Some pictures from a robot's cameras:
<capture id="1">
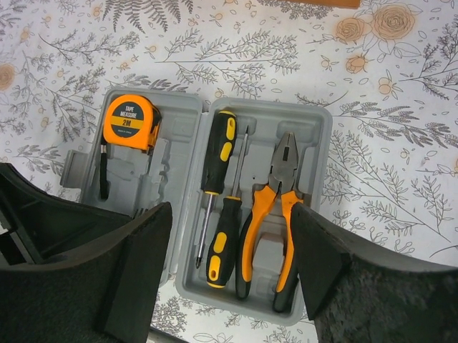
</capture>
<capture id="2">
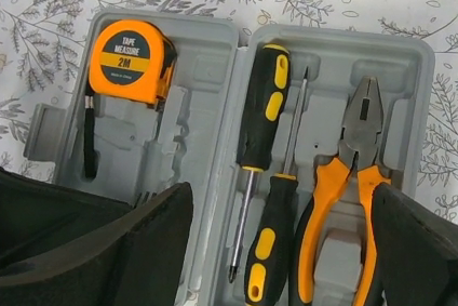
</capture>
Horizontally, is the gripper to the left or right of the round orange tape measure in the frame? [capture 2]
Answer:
right
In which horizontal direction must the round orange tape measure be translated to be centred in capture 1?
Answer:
right
